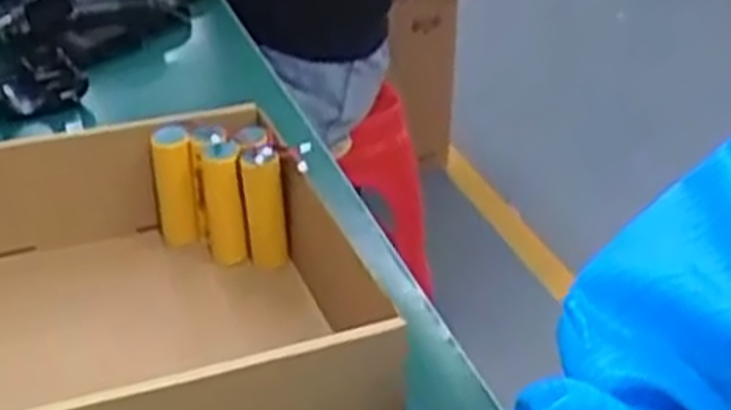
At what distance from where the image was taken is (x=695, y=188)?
41.3cm

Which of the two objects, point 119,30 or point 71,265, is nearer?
point 71,265

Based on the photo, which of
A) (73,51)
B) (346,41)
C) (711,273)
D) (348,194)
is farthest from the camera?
(346,41)

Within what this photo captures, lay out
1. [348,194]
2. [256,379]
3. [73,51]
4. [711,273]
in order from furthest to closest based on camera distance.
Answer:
1. [73,51]
2. [348,194]
3. [256,379]
4. [711,273]

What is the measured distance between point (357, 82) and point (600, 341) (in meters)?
0.934

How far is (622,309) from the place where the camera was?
0.401m

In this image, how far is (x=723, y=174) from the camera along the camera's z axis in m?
0.402

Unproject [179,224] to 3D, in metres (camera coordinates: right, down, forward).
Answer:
(-0.111, 0.012, 0.622)

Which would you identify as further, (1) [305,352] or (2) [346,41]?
(2) [346,41]

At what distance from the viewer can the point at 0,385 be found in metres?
0.643

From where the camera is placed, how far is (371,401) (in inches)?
17.71

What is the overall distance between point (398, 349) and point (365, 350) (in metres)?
0.015

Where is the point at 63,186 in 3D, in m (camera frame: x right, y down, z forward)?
(-0.174, -0.010, 0.600)

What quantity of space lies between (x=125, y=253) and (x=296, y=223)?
116 millimetres

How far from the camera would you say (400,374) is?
44.9 cm

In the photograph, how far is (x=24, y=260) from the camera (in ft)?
2.023

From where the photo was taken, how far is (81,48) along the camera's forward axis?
85.8 centimetres

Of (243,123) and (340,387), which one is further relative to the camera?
(243,123)

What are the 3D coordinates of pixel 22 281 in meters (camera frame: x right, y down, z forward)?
(-0.205, 0.046, 0.623)

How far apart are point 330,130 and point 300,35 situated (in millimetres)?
166

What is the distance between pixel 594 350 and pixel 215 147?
0.268 meters

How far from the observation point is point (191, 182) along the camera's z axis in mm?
613

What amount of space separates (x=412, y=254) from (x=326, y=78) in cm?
38.5
